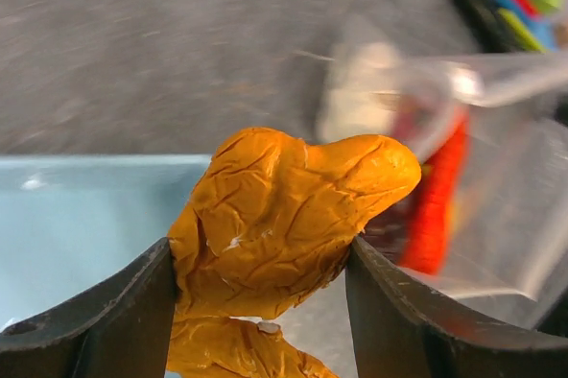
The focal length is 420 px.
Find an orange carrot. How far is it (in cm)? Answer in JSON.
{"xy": [427, 244], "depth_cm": 33.0}
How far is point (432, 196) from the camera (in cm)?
33.2
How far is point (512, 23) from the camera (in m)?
0.507
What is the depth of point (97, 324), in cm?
7.3
